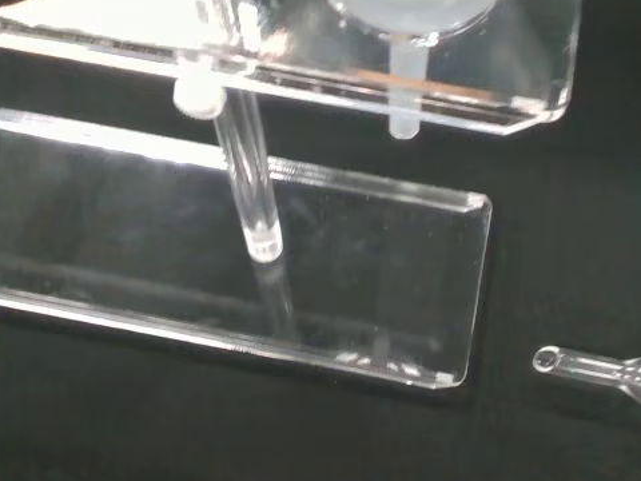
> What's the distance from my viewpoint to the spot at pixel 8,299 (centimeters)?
37.5 cm
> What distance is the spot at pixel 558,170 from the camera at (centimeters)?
39.6 cm
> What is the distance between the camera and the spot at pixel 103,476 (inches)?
13.3 in
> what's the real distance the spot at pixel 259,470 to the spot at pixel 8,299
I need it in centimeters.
13.9 cm
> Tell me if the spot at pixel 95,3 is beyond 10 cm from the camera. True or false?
True
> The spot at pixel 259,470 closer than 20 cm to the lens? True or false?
False
